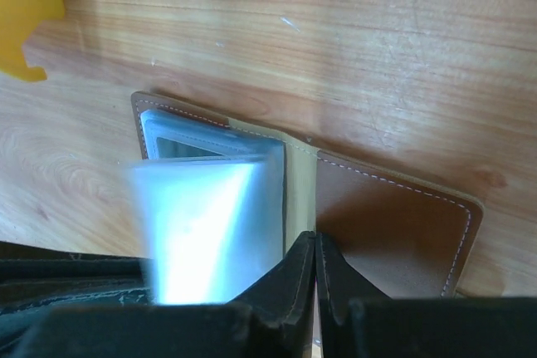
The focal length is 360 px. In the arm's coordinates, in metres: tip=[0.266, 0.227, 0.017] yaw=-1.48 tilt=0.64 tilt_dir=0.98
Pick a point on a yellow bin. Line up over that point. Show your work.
Yellow bin: pixel (6, 20)
Spot straight below the gripper: (313, 232)
Offset right in the picture: about -0.130 m
Offset up in the picture: about 0.084 m
Picture right, in the arm's axes = (cos(yaw), sin(yaw)) = (cos(-1.48), sin(-1.48)) = (0.091, -0.996)
Picture up, in the arm's axes = (-sin(yaw), cos(yaw)) = (0.996, 0.091)
Move = offset right * picture right + offset up * picture up = -0.130 * (0.091, -0.996) + 0.084 * (0.996, 0.091) = (0.072, 0.137) m
New position = tip + move = (0.266, 0.227) + (0.072, 0.137) = (0.338, 0.364) m
Distance to move = sqrt(0.072^2 + 0.137^2) = 0.155 m
Lined up before moving (within 0.02 m)? 0.155 >= 0.02, so no
